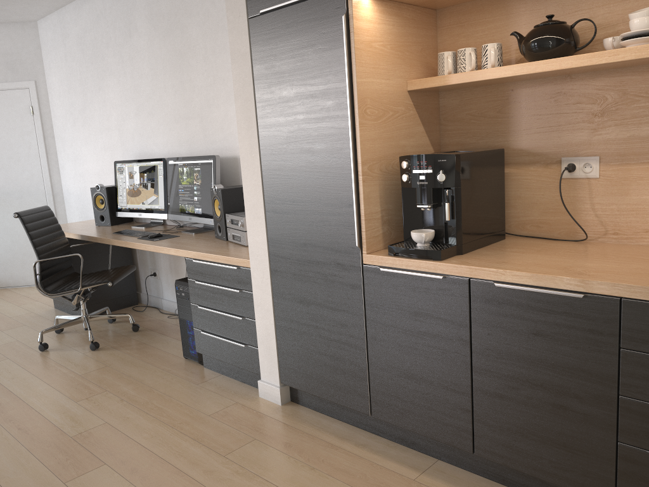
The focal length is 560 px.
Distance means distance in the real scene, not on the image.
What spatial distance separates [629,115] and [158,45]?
10.9ft

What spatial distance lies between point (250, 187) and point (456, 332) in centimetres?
126

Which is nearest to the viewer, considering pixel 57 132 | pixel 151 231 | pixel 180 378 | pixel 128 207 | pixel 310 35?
pixel 310 35

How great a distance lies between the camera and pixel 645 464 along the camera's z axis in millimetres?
1701

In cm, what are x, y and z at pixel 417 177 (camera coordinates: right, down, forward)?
(37, -26, 222)

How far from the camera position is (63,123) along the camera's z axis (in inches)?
221

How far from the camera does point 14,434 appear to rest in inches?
110

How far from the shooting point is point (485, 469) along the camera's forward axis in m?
2.17

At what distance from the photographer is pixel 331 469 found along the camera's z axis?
90.7 inches

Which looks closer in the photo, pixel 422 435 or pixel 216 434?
pixel 422 435

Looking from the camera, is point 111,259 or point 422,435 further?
point 111,259

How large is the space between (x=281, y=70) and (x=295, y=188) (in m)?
0.53

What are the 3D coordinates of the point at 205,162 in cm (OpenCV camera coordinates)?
(-80, -55, 378)

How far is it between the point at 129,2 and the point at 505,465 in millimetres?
4153

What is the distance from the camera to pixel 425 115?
2564mm

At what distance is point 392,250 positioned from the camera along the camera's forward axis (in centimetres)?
226

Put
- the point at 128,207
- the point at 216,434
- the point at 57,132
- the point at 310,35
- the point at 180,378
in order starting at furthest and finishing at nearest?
the point at 57,132, the point at 128,207, the point at 180,378, the point at 216,434, the point at 310,35

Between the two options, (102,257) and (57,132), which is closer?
(102,257)

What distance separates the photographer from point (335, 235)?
244 cm

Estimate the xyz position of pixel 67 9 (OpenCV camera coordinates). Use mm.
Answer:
(-2336, -2129, 5109)

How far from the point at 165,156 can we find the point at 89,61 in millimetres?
1405

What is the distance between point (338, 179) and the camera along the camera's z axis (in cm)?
236

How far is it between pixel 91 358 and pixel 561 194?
122 inches
